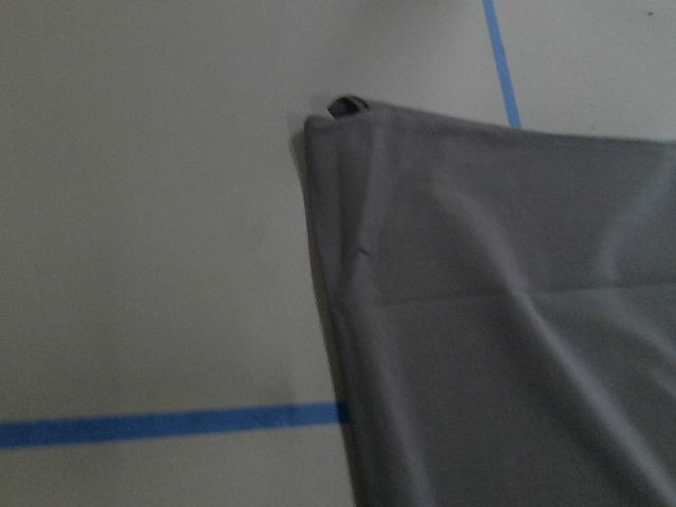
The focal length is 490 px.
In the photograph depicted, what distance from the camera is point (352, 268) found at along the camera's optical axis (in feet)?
0.810

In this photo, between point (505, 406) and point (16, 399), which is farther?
point (505, 406)

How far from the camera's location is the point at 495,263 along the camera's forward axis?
0.281 metres

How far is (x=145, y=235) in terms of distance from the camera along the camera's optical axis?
21.7cm

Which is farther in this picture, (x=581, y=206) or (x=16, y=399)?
(x=581, y=206)

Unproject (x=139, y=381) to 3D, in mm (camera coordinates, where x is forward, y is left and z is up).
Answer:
(197, 80, -50)

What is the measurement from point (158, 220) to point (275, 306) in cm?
6.5

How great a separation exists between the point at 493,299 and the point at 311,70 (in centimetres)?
16.5

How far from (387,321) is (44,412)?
0.490 feet

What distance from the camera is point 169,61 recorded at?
0.250 metres

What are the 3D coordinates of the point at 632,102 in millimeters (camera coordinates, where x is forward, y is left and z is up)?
(381, -228, 119)

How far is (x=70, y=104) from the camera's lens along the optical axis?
0.737 feet

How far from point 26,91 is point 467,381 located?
24.9cm

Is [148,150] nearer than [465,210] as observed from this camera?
Yes

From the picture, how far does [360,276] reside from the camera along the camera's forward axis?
247mm

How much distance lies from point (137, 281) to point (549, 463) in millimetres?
219

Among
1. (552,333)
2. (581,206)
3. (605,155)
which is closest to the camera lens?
(552,333)

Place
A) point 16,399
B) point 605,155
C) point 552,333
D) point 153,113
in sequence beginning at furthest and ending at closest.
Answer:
point 605,155 → point 552,333 → point 153,113 → point 16,399

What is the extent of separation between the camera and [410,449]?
0.227 metres

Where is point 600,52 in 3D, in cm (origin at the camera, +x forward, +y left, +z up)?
(38.8, -20.8, 16.2)

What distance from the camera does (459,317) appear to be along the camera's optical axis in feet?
0.853

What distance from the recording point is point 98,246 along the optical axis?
0.209 meters

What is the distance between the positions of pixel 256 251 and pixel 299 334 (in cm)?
4.4
